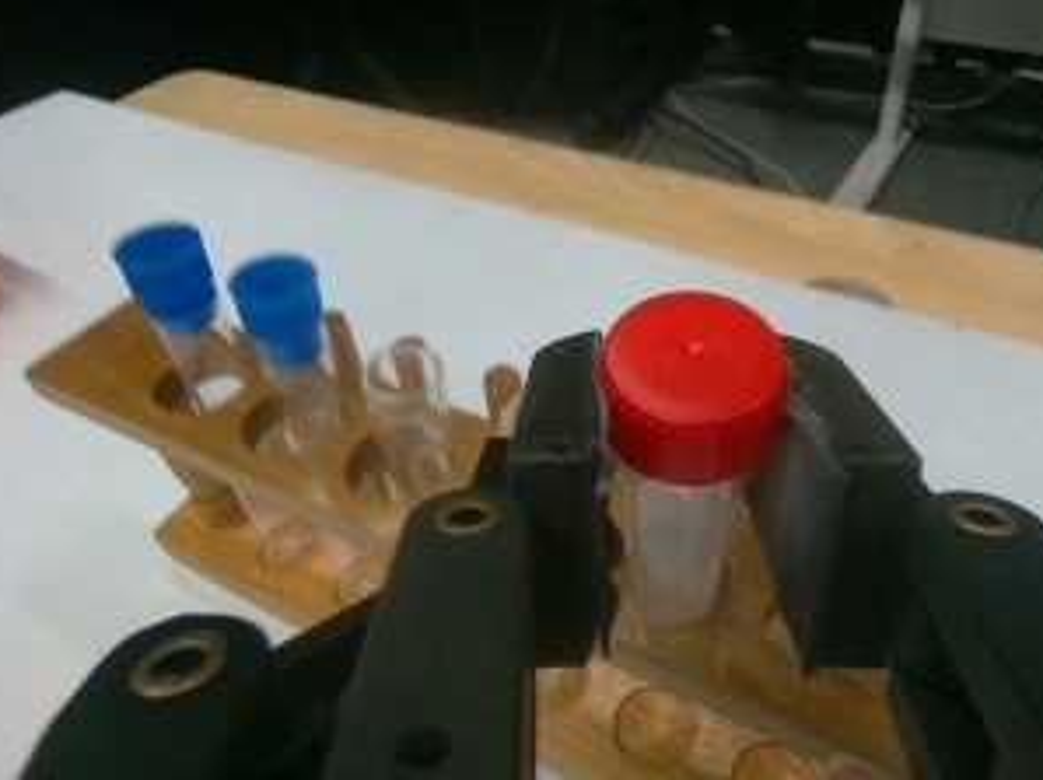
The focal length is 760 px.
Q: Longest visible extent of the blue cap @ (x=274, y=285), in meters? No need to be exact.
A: ~0.02 m
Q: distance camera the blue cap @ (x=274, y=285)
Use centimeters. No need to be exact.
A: ~15 cm
